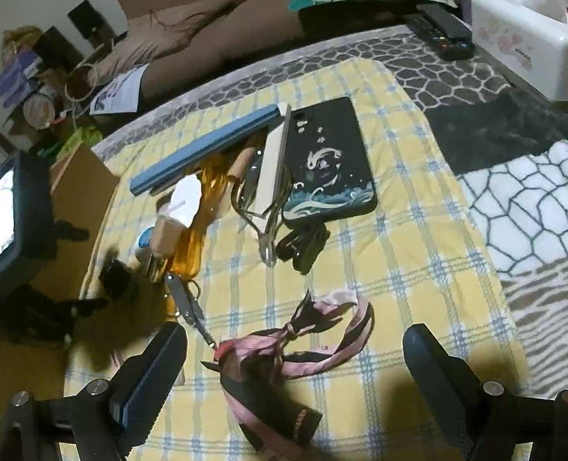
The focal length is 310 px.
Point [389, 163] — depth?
9.1 inches.

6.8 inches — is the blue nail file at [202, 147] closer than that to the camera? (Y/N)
N.

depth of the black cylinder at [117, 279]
10.1 inches.

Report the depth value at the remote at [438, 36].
12.3 inches.

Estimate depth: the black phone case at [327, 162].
9.9 inches.

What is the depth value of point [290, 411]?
5.6 inches.

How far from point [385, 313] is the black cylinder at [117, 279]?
9.3 inches.

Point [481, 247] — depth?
6.6 inches.

